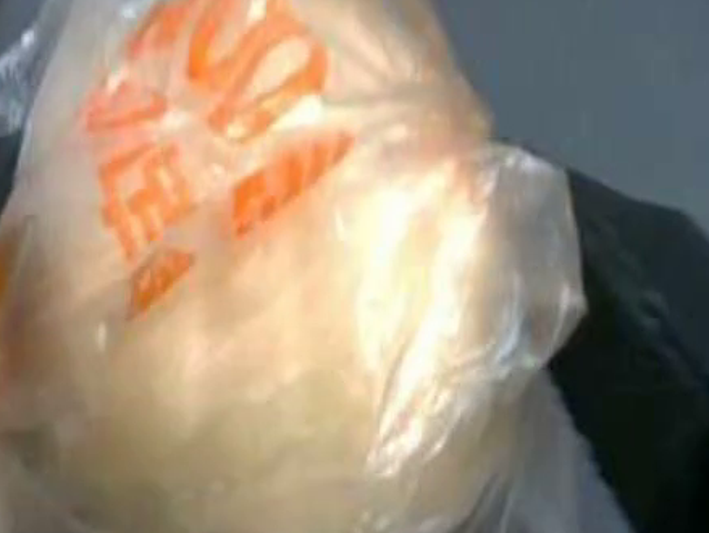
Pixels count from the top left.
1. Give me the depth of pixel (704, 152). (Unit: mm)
It's 168 mm away.
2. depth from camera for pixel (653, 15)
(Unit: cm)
I'd estimate 18.9 cm.
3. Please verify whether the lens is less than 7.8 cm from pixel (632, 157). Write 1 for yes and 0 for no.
0
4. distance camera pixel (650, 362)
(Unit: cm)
Looks like 9.7 cm.
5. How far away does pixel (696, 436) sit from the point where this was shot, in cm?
9.4 cm.
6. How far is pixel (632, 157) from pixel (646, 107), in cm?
Around 1.3 cm, point to point.
